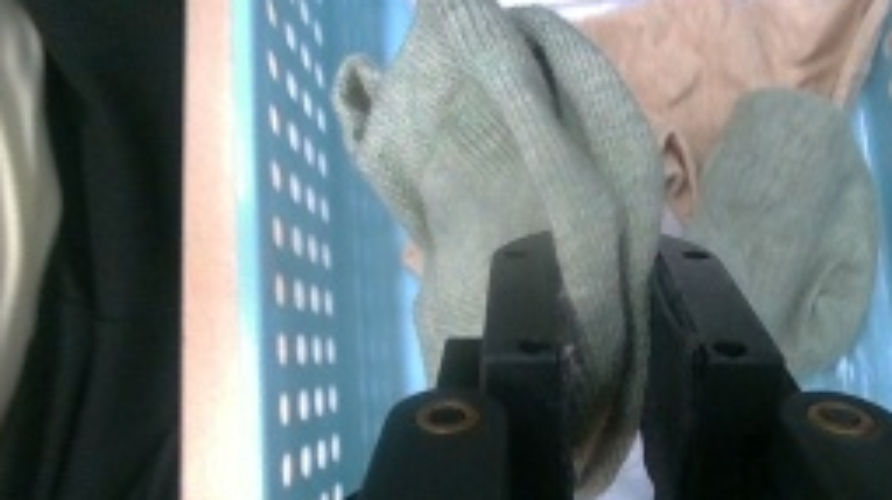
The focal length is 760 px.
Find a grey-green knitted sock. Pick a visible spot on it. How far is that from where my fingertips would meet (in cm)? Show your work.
Where the fingertips would meet: pixel (583, 309), depth ~ 11.2 cm
Grey-green knitted sock: pixel (785, 222), depth ~ 22.0 cm
Forward = object depth - fingertip depth = 22.0 - 11.2 = 10.8 cm
Right of the fingertips ~ 6.7 cm
Down from the fingertips ~ -1.9 cm
Distance = sqrt(forward**2 + right**2 + down**2) = sqrt(10.8**2 + 6.7**2 + (-1.9)**2) = 12.9 cm
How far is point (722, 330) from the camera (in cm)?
8.2
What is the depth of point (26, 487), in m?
0.28
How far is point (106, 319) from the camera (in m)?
0.28
